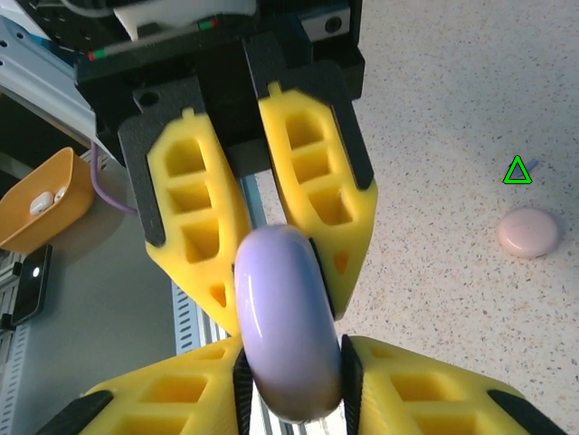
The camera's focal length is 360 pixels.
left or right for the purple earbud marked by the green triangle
right
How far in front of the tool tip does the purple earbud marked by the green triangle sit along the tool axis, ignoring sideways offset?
27.9 cm
